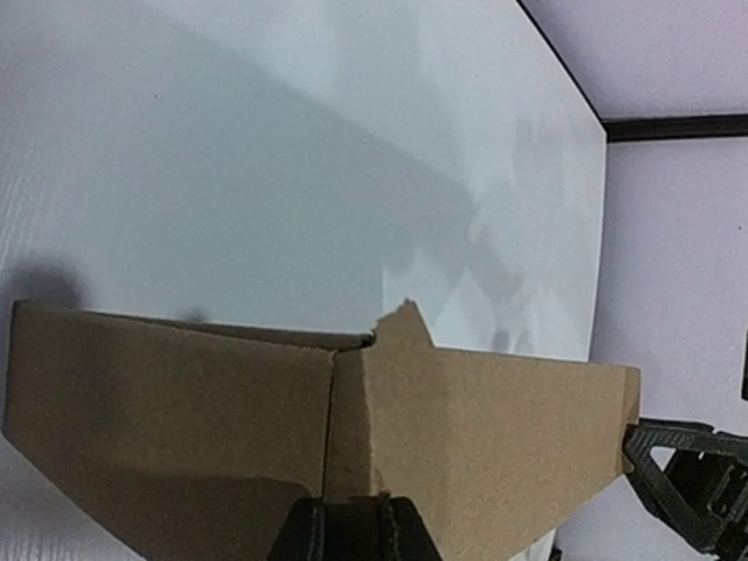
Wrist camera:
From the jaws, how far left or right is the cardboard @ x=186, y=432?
33 mm to the left.
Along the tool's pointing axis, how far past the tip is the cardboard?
21 mm.
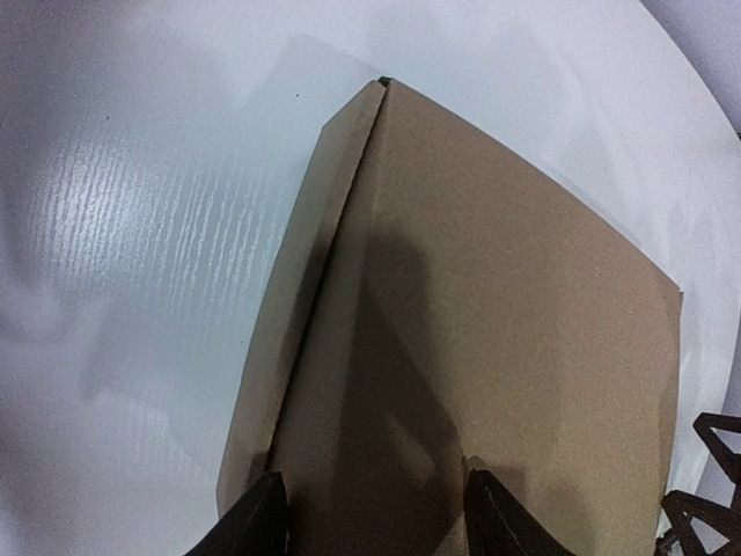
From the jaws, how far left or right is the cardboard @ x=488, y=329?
36 mm to the right.
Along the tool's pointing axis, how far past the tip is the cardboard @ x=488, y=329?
38 mm.
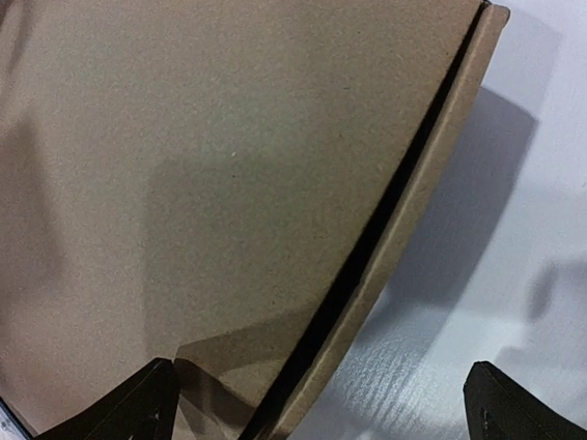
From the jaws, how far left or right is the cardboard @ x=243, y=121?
21 mm to the left.
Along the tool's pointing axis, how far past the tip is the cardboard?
26 mm.
